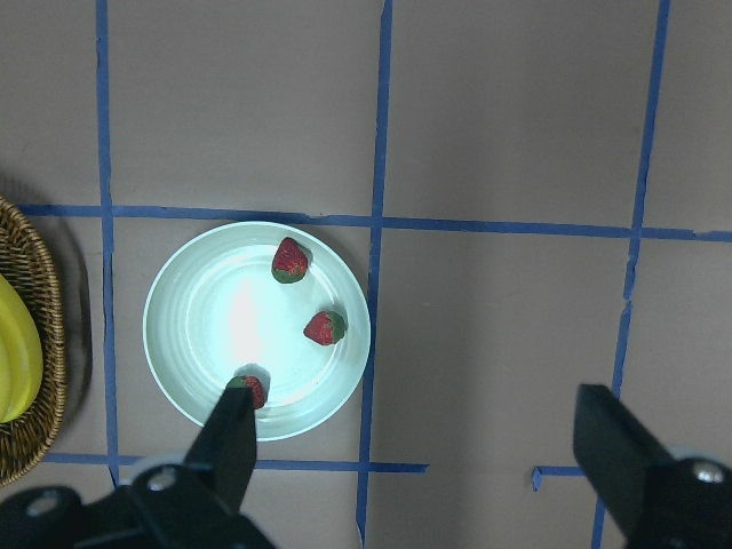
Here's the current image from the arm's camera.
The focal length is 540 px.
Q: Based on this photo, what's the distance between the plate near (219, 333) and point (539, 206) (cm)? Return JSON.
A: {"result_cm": 30.8}
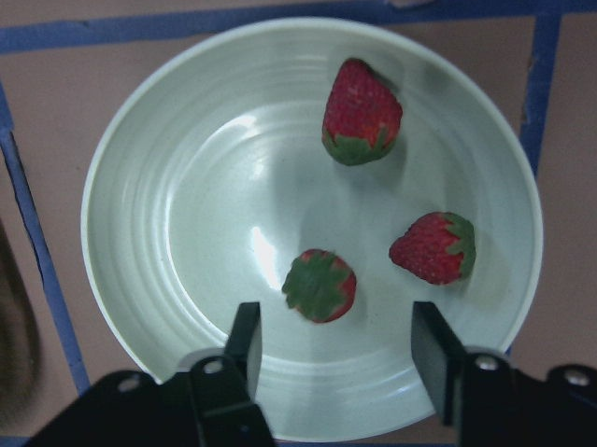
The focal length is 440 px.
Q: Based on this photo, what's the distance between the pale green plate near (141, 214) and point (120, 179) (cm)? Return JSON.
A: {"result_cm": 1.9}
